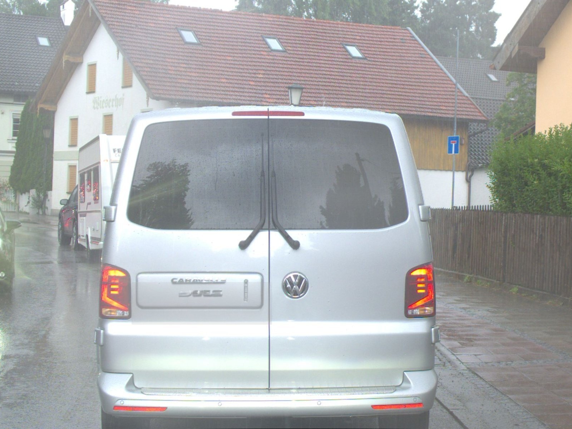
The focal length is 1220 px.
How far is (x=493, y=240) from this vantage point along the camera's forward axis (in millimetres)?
18367

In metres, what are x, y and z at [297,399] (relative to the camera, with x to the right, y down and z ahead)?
(0.06, 0.93, 6.21)

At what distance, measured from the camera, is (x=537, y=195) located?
1673cm

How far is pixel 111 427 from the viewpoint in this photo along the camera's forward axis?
6186mm

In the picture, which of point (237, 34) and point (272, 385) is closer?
point (272, 385)

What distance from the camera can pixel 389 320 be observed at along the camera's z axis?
626 cm

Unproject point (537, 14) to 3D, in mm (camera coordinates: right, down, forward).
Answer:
(4594, -3637, 22339)

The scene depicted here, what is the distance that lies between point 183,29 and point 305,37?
18.9 ft

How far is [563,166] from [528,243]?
65.0 inches

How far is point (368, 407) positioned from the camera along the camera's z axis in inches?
245

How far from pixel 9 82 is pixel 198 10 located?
2076 centimetres

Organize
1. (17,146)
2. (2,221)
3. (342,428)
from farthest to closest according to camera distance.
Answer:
1. (17,146)
2. (2,221)
3. (342,428)

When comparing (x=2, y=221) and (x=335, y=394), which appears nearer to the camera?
(x=335, y=394)

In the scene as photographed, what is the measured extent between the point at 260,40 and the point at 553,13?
30.4 metres

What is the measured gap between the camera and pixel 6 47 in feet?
240

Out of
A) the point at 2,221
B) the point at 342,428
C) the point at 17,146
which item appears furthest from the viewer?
the point at 17,146

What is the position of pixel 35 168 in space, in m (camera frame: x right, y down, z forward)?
(-12.61, -2.30, 61.77)

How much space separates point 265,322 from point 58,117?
176 feet

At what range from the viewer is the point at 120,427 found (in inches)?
244

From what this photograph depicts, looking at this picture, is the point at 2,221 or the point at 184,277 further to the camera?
the point at 2,221

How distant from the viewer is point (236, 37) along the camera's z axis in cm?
5152

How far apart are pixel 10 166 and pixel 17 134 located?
1.88m

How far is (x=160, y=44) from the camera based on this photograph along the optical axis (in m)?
49.0
